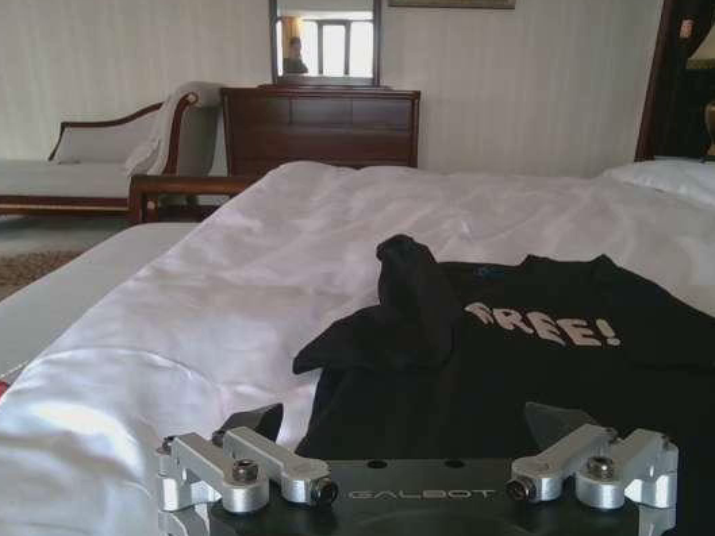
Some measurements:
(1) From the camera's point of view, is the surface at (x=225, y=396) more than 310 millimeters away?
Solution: yes
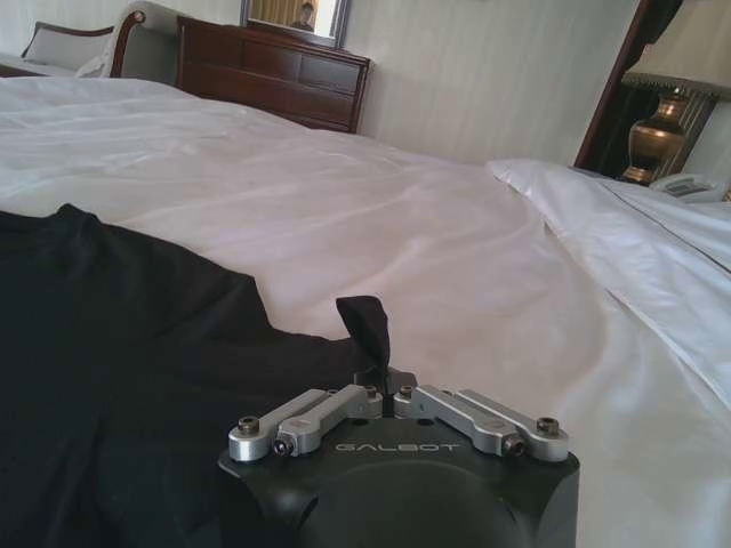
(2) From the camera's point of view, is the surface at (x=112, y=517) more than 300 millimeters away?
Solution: no
